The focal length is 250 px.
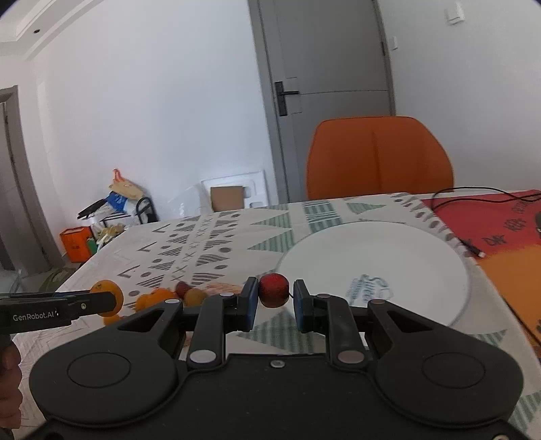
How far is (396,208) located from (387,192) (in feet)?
1.087

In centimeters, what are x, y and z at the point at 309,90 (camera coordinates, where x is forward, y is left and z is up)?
(144.6, -20.2, 85.1)

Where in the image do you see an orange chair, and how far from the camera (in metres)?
[379,159], 0.725 metres

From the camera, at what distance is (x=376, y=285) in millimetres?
259

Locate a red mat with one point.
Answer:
(500, 220)

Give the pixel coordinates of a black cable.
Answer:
(473, 191)

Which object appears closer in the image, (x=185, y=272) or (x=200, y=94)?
(x=185, y=272)

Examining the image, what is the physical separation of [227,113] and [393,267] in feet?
5.092

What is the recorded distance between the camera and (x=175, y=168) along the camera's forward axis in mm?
1698

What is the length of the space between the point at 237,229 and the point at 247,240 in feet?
0.162

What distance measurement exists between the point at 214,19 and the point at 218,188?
121.2cm

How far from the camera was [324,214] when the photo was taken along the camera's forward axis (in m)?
0.455

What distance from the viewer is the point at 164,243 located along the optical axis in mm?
446

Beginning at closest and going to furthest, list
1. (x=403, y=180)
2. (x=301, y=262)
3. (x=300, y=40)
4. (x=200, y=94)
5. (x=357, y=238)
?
(x=301, y=262) → (x=357, y=238) → (x=403, y=180) → (x=300, y=40) → (x=200, y=94)

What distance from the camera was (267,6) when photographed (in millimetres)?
1195

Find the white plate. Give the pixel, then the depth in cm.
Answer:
[413, 257], 26.9 cm

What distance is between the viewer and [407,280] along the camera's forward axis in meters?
0.252

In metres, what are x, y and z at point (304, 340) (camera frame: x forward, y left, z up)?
(0.215, -0.024, -0.108)

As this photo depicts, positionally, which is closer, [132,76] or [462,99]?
[462,99]

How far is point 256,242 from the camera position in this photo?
39.4cm

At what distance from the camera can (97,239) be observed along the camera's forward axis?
1750mm

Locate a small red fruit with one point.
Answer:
(274, 290)
